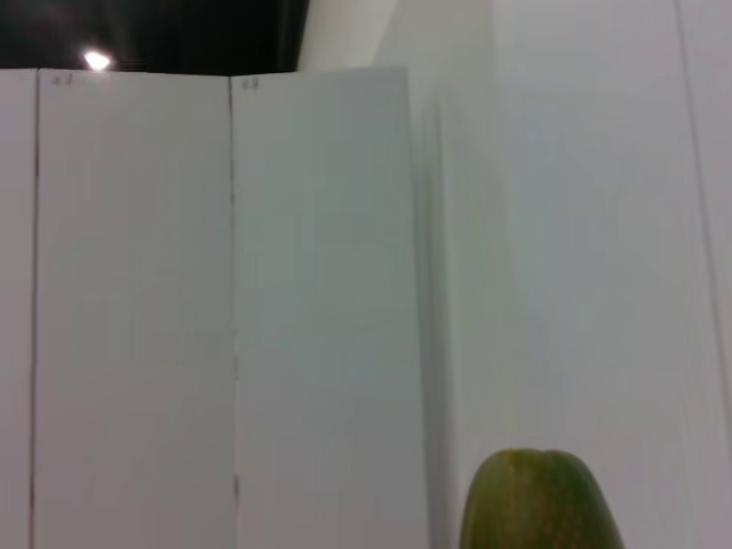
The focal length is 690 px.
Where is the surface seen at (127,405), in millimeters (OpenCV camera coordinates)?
(-501, 261, 1418)

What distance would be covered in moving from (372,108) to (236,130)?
0.289 metres

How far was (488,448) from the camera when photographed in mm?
1046

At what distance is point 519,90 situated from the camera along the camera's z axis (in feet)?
2.920

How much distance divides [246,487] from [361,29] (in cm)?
134.8

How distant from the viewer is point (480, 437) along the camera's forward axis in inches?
43.05

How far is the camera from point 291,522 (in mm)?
1370

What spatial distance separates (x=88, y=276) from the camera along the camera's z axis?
142.7cm

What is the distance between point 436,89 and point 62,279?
84.2 centimetres

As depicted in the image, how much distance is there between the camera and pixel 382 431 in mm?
1361

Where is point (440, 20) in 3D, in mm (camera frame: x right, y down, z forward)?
(122, -470, 1273)

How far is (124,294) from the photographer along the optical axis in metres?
1.430

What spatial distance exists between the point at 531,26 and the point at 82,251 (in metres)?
1.009

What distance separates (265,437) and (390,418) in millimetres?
254

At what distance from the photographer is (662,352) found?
0.599m

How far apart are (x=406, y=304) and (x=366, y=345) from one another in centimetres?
11.4

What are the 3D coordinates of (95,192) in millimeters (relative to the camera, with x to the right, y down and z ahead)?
(-573, -174, 1435)

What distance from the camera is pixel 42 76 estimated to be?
1435 mm

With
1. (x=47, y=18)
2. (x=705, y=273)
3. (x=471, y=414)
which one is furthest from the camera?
(x=47, y=18)

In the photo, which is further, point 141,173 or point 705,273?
point 141,173

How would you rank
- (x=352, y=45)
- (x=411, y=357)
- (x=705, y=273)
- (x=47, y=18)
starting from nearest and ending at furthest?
1. (x=705, y=273)
2. (x=411, y=357)
3. (x=352, y=45)
4. (x=47, y=18)

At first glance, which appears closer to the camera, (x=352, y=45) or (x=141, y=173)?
(x=141, y=173)

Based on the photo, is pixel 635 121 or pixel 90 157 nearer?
pixel 635 121
